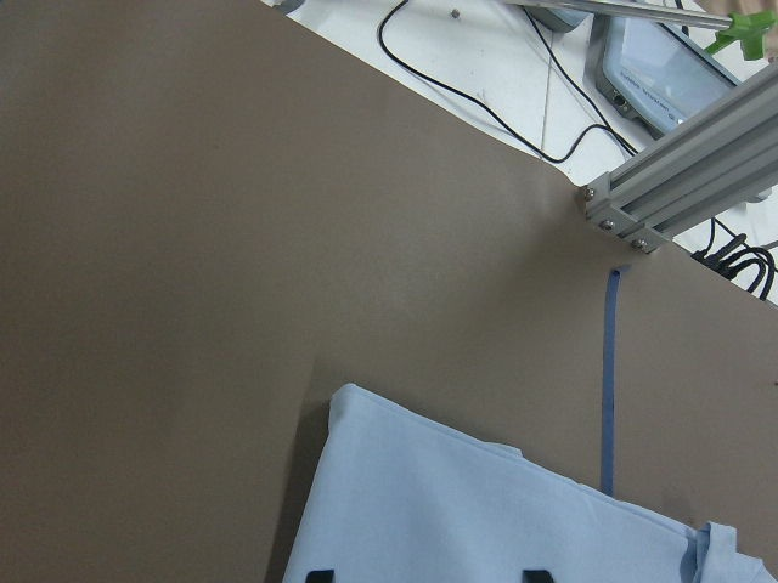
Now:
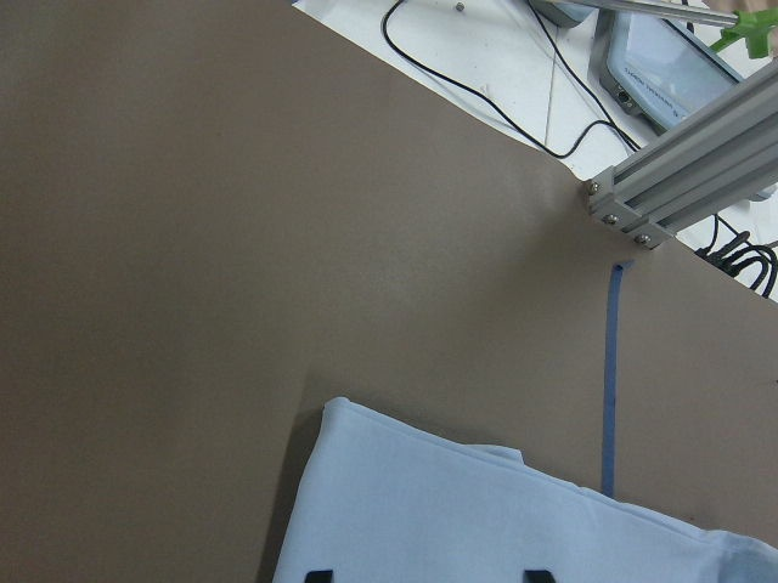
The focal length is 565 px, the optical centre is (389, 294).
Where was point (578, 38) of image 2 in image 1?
[573, 42]
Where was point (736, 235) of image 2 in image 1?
[733, 237]
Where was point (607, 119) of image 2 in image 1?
[603, 123]
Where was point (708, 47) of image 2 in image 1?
[703, 50]
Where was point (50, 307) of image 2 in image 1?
[54, 322]
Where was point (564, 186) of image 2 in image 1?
[560, 193]
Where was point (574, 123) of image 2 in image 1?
[570, 127]
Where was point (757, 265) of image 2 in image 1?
[755, 267]
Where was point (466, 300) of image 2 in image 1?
[464, 307]
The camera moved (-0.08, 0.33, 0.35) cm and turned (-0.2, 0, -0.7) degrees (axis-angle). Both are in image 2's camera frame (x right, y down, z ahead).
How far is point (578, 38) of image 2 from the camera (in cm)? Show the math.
Match in image 1: (573, 42)
Lens distortion: small
With the camera's turn undone = (573, 42) rotated by (0.2, 0, 0.7) degrees = (576, 42)
Shift in y = 42 - 38 = 4 px, too small to triangulate
Depth by eye ≈ 71.0 cm
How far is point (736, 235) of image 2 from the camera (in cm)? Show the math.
Match in image 1: (733, 237)
Lens distortion: small
With the camera's turn undone = (733, 237) rotated by (0.2, 0, 0.7) degrees = (734, 239)
Shift in y = 239 - 235 = 4 px, too small to triangulate
Depth by eye ≈ 66.4 cm
